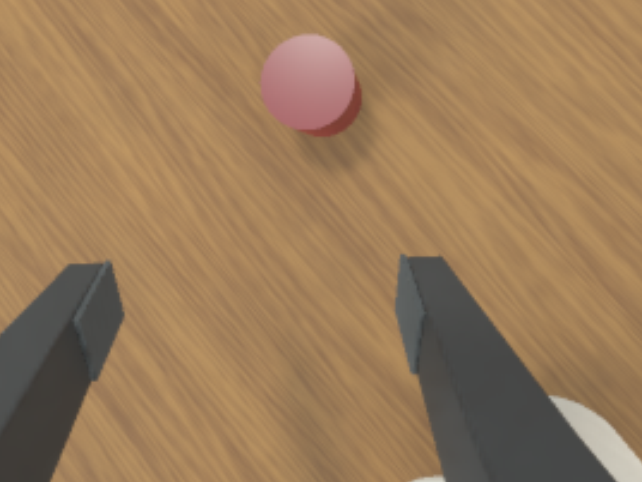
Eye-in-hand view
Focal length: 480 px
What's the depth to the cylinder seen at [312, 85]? ~18.2 cm
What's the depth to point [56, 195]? ~25.4 cm
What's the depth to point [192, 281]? ~25.0 cm
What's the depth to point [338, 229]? ~23.4 cm
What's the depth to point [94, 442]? ~27.2 cm
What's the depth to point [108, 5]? ~23.3 cm
